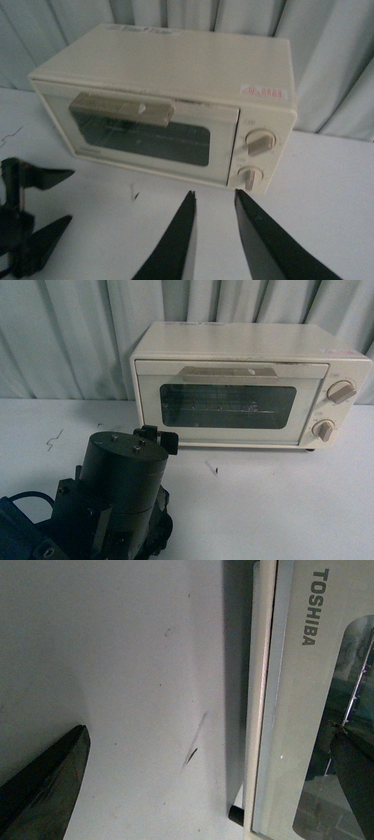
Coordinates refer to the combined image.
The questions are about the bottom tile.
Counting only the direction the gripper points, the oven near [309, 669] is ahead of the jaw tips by 6.0 cm.
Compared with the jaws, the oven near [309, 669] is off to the right.
